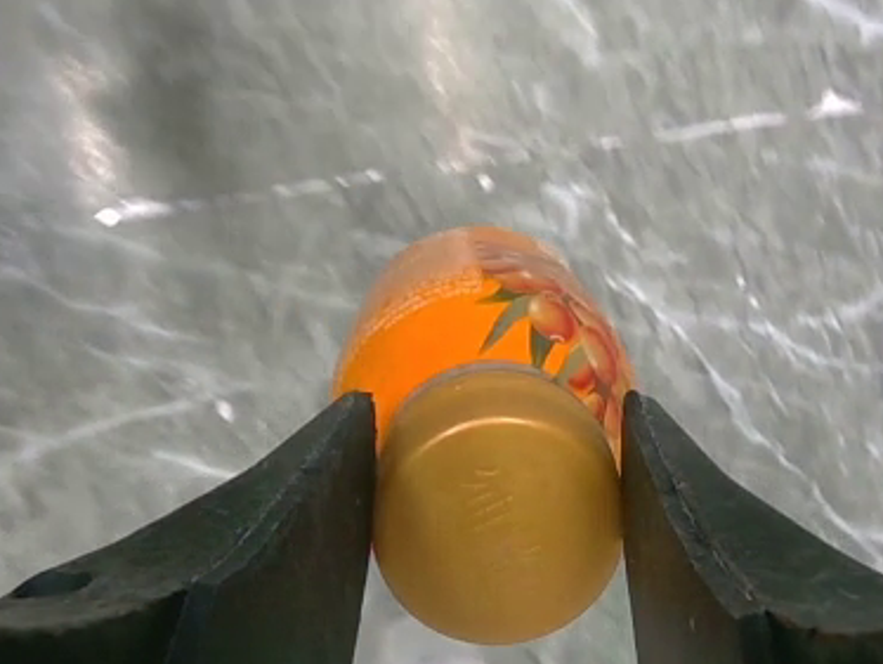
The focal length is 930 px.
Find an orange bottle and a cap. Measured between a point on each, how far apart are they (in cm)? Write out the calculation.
Orange bottle: at (494, 367), depth ≈ 15.0 cm
Cap: at (499, 513), depth ≈ 14.0 cm
Difference across the image ≈ 2.1 cm
Depth difference = 15.0 - 14.0 = 1.0 cm
Straight-line distance = √(difference across the image² + depth difference²) = √(2.1² + 1.0²) = 2.3 cm
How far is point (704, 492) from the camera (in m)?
0.100
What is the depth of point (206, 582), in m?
0.076
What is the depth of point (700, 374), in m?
0.411
